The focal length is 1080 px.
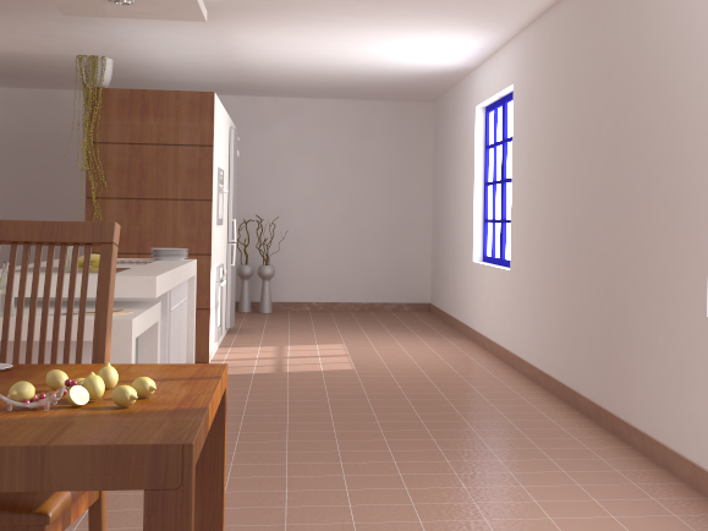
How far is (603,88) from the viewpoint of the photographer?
5.77 m

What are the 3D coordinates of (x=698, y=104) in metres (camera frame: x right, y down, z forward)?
(1.43, -0.67, 4.38)

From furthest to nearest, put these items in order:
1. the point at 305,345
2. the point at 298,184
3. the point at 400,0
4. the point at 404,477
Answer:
the point at 298,184
the point at 305,345
the point at 400,0
the point at 404,477

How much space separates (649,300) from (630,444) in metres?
0.75

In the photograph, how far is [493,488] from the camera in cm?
440

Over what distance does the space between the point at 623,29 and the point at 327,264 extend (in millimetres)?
7754

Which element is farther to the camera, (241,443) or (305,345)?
(305,345)

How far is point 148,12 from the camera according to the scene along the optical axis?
693 cm

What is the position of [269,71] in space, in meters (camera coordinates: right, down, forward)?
(-0.81, -1.88, 10.56)

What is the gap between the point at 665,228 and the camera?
4.77 metres

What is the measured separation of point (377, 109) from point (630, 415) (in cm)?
807

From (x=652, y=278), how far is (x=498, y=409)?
160 centimetres

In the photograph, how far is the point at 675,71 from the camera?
4.65m

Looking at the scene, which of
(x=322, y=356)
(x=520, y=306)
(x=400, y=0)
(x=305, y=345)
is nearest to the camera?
(x=400, y=0)

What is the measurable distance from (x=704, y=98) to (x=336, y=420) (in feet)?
8.75

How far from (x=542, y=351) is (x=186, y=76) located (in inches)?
218

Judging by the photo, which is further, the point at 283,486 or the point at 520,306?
the point at 520,306

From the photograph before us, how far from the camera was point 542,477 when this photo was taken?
4583mm

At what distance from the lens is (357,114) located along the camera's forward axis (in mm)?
12837

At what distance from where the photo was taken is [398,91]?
11.8 meters

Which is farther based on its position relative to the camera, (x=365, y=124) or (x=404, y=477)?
(x=365, y=124)

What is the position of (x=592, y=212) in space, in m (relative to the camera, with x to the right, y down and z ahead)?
(1.33, -0.30, 5.97)

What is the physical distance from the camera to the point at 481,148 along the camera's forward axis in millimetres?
9928
